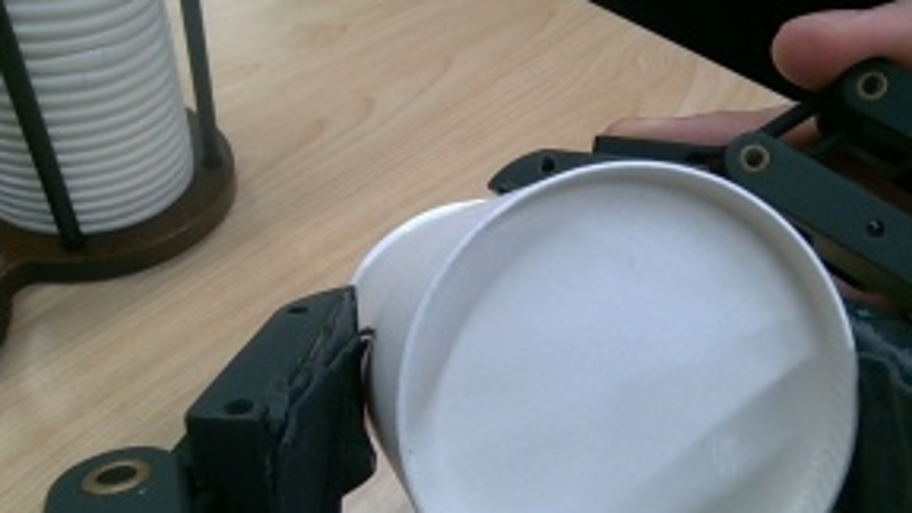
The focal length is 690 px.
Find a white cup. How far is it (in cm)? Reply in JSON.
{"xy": [612, 365], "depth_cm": 8.7}
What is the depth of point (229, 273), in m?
0.258
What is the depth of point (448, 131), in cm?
34.6
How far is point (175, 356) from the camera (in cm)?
23.0
